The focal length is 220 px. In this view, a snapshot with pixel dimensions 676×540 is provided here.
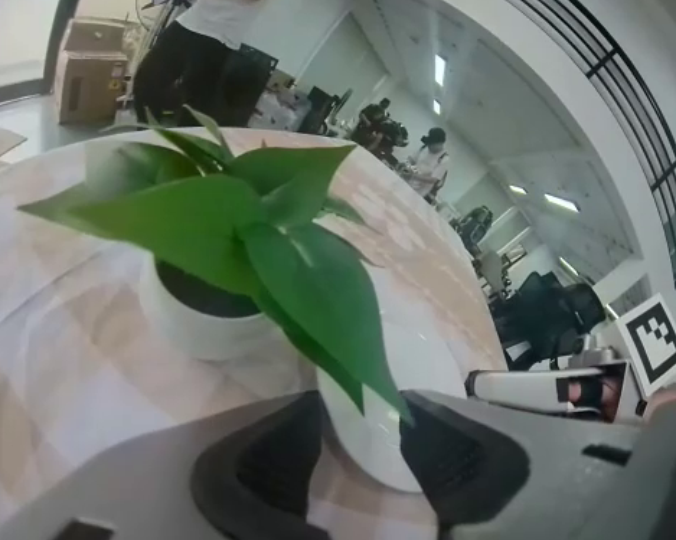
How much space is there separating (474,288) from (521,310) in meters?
1.099

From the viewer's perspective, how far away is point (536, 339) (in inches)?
38.39

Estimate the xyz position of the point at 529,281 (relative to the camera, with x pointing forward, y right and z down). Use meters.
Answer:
(1.689, 1.917, 0.090)

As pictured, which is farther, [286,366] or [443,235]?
[443,235]

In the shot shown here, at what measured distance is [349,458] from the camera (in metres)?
0.089

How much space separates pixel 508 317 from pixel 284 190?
163.2 cm

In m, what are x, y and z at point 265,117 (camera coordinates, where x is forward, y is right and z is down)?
(2.330, -0.908, -1.881)

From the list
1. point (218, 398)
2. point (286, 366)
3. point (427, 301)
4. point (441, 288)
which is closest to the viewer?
point (218, 398)

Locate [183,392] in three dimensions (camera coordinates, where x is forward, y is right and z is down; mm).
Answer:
(74, -67, 51)

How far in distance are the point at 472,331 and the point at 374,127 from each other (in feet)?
13.440

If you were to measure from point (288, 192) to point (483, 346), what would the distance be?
0.360 metres

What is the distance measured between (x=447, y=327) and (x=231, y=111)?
276.1 cm

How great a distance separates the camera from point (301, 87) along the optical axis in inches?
129.86

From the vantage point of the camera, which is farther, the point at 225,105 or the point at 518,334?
the point at 225,105

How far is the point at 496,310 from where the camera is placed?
1.361 metres

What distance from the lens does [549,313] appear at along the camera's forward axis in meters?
0.926

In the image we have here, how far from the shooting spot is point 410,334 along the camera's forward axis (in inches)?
7.12

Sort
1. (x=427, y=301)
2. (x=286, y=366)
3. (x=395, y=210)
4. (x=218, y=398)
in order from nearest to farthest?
(x=218, y=398) < (x=286, y=366) < (x=427, y=301) < (x=395, y=210)

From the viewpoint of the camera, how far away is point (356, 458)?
9.0cm

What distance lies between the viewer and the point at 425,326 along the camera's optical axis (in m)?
0.219

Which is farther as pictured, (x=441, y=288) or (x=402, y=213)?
(x=402, y=213)

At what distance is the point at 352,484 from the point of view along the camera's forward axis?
0.261ft

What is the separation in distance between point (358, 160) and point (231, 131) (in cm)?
39.2
